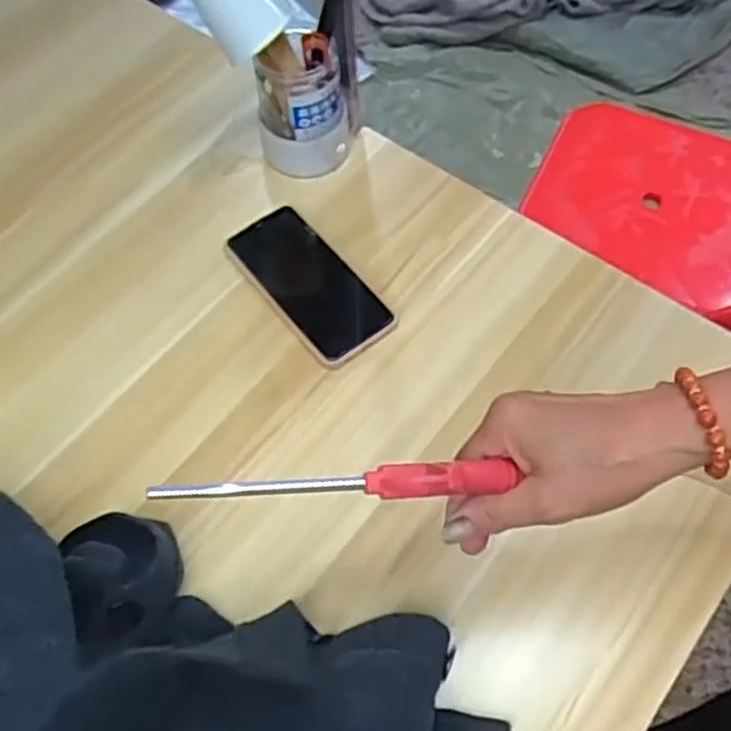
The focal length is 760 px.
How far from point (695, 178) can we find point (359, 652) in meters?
0.81

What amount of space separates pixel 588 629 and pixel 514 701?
75 millimetres

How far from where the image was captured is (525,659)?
536mm

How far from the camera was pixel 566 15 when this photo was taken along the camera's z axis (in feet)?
6.26

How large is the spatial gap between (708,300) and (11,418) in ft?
2.66

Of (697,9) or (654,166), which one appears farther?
(697,9)

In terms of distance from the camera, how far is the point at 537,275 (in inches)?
26.37

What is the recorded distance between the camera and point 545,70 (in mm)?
1869

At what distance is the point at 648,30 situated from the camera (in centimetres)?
189.8

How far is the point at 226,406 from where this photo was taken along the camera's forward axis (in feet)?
2.07

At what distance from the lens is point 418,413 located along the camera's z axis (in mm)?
628

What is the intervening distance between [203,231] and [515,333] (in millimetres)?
293

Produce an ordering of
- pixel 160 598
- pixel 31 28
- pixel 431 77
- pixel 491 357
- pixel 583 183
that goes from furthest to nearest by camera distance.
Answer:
pixel 431 77, pixel 583 183, pixel 31 28, pixel 491 357, pixel 160 598

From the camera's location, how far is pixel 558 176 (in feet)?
3.30

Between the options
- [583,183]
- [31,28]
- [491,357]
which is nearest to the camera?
[491,357]

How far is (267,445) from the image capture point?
2.017 feet

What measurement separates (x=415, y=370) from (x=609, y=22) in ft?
5.31

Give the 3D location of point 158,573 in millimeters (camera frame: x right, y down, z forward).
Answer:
(-134, 135, 490)

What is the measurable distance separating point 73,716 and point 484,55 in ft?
6.01

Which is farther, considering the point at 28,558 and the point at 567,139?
the point at 567,139

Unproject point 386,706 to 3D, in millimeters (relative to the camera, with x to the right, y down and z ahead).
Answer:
(12, 193, 430)

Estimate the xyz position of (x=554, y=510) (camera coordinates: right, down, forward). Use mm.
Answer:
(90, 69, 363)

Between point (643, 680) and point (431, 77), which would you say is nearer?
point (643, 680)
